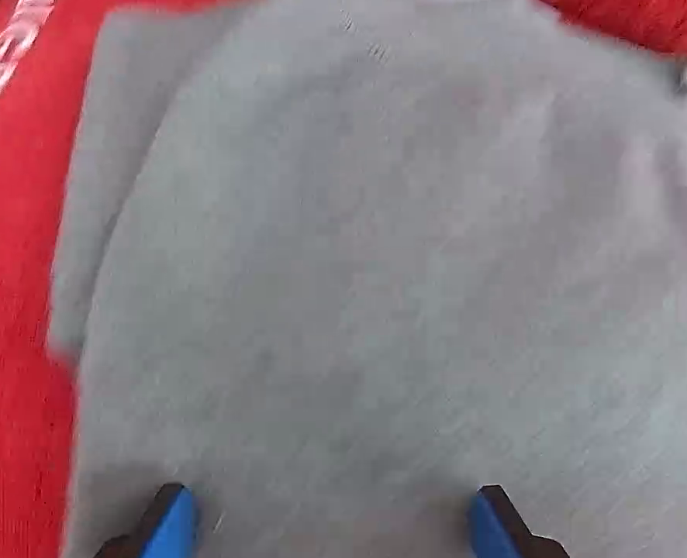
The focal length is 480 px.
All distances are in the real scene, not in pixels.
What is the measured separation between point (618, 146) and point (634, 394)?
107mm

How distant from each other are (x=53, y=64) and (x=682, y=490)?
31.6 centimetres

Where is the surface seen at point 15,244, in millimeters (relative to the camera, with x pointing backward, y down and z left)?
(-143, -18, 117)

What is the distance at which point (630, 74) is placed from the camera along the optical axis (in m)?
0.222

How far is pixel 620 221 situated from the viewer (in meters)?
0.149

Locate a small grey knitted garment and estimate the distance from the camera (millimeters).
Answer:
(443, 272), 135 millimeters

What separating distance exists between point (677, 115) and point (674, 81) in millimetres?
34

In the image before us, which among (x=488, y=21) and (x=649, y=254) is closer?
(x=649, y=254)

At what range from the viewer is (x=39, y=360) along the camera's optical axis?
0.126m

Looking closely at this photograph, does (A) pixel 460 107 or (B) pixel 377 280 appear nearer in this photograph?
(B) pixel 377 280

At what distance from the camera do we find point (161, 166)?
0.139m

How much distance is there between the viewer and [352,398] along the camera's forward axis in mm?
121

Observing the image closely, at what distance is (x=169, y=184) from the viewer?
137mm

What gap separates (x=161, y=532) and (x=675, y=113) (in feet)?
1.000

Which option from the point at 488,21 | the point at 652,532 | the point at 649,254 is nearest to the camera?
the point at 652,532

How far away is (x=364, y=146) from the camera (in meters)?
0.148

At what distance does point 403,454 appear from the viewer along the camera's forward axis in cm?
11.7

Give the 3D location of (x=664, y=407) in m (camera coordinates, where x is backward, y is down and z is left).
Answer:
(-0.128, 0.037, -0.107)
